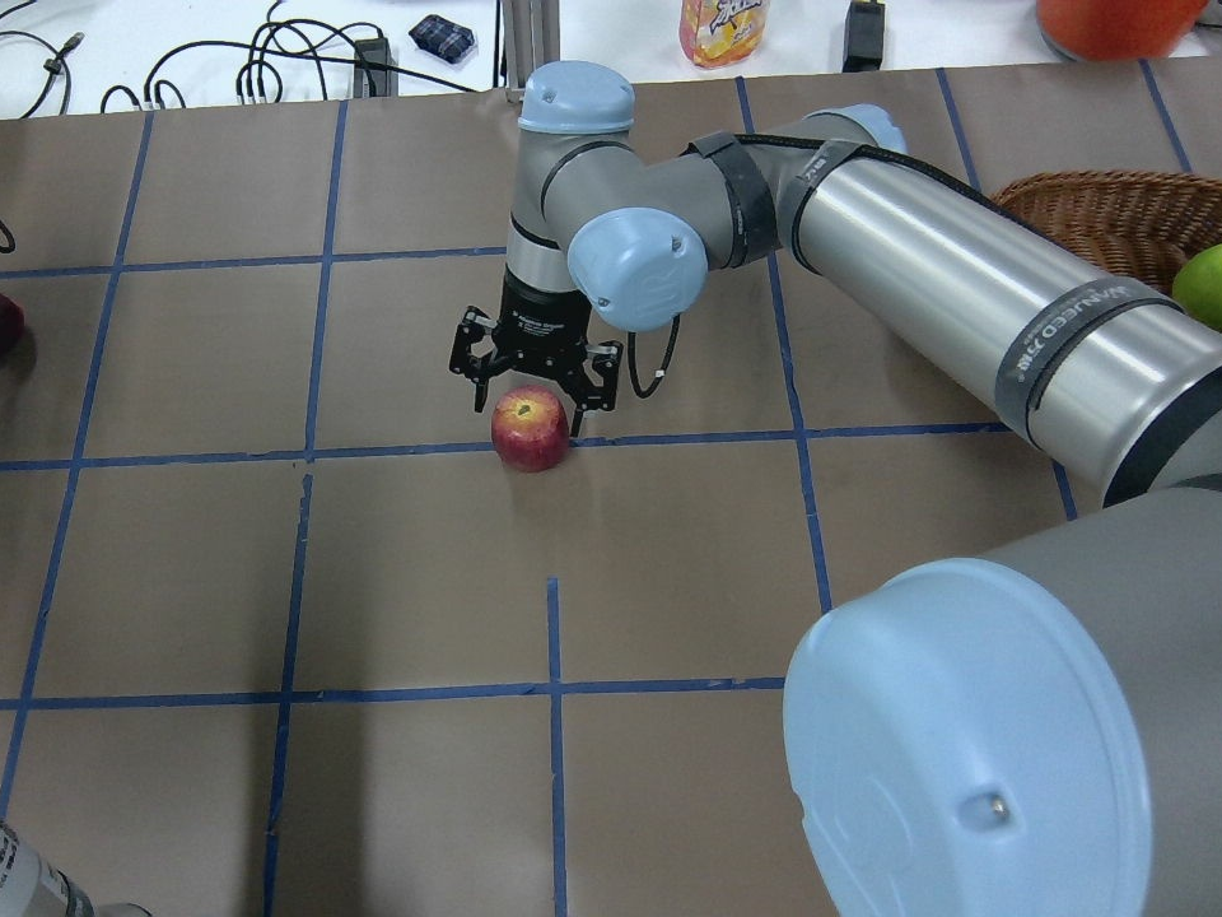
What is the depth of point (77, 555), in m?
0.865
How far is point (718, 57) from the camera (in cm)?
116.0
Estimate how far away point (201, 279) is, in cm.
99.1
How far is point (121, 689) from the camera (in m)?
0.805
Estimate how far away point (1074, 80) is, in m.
1.038
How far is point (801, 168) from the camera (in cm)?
53.2
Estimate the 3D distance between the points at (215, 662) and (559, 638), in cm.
31.4
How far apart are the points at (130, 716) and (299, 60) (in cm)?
89.1
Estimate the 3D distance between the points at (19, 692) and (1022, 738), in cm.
84.6
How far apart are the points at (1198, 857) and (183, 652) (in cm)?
77.5
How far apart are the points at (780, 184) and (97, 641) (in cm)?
71.2
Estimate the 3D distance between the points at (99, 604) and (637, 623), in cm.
50.4
